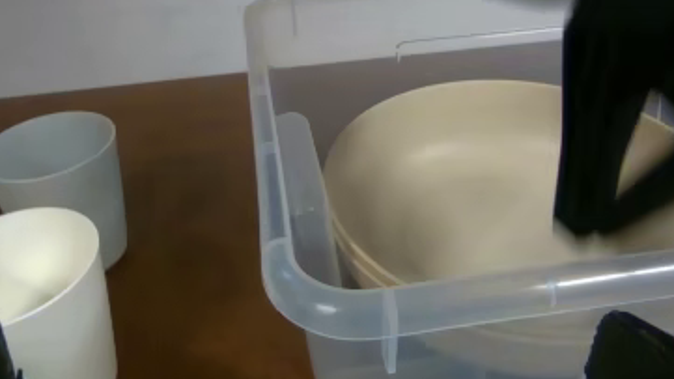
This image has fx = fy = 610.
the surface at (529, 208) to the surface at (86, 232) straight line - 251 millimetres
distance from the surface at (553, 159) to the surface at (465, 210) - 65 millimetres
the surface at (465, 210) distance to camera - 373 millimetres
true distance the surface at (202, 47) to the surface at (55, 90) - 156 millimetres
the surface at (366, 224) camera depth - 339 millimetres
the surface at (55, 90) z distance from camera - 591 millimetres
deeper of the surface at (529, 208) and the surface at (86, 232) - the surface at (529, 208)
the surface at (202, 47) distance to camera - 589 millimetres
